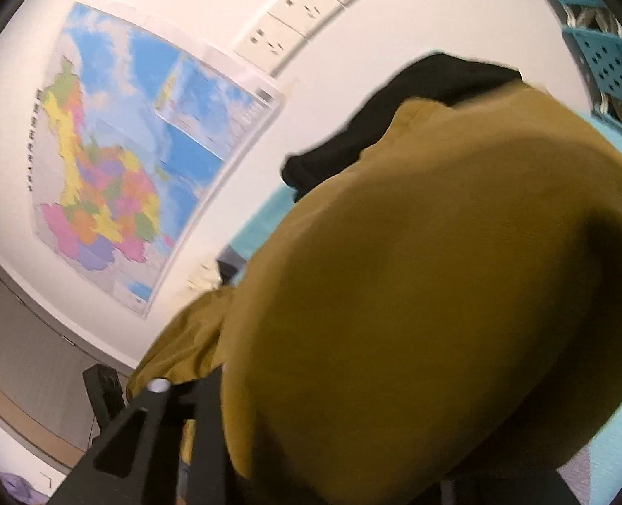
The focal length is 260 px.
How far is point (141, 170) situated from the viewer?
0.420 metres

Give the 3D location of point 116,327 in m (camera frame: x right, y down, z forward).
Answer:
(-0.951, 0.356, 0.923)

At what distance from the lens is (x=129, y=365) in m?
1.135

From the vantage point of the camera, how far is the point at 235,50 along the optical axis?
0.276 m

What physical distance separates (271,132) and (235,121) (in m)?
0.063

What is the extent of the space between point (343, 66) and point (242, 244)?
0.391m

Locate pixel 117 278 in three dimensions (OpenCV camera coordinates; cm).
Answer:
(-66.2, 8.4, 67.9)

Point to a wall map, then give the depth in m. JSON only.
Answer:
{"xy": [116, 171], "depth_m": 0.416}

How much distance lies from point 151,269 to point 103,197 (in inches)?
10.17

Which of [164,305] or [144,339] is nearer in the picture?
[164,305]

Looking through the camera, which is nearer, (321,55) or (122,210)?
(321,55)

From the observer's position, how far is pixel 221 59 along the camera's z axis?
286 millimetres

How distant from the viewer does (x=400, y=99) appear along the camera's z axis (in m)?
0.250

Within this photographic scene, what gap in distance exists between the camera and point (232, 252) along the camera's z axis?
549 mm

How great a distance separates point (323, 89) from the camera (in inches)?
12.57

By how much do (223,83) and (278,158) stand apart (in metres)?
0.163

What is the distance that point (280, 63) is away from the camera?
292mm

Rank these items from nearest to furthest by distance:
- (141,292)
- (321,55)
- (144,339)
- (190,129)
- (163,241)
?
(321,55)
(190,129)
(163,241)
(141,292)
(144,339)
